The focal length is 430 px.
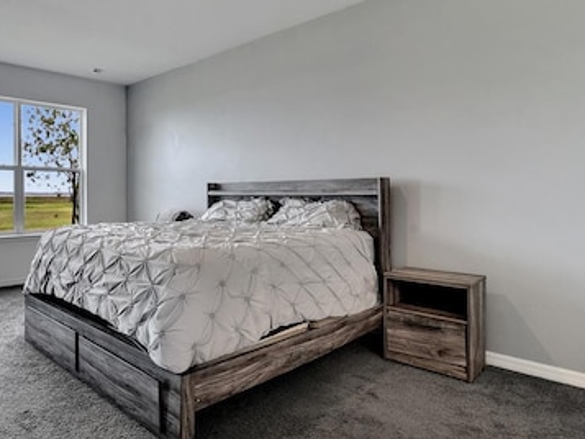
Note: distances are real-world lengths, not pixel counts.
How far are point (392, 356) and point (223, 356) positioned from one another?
4.75 feet

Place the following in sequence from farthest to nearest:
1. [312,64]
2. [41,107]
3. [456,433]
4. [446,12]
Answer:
[41,107] > [312,64] > [446,12] > [456,433]

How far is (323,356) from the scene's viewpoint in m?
2.90

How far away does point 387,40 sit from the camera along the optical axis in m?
3.42

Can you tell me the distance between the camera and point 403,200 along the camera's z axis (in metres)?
3.41

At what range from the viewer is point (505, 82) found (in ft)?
9.85

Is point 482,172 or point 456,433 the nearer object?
point 456,433

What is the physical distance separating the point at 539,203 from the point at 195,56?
3454 millimetres

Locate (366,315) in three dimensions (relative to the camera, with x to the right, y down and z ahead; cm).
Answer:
(45, 62, 308)

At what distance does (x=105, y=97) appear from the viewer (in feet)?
17.7

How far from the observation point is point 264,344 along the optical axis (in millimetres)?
2226

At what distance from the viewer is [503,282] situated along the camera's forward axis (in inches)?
122

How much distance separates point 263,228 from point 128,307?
1404 millimetres

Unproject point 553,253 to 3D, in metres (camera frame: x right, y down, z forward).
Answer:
(1.47, 0.18, 2.94)

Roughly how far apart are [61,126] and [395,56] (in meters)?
4.09

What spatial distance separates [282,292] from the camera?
234 centimetres

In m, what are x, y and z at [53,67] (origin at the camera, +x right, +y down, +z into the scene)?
(-2.86, -1.82, 4.61)

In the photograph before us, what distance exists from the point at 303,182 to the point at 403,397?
6.09 feet

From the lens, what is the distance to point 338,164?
3.74m

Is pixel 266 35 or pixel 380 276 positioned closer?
pixel 380 276

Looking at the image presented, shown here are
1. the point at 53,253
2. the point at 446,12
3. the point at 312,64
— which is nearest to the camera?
the point at 53,253

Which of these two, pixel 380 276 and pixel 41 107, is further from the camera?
pixel 41 107

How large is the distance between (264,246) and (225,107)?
2.58 meters
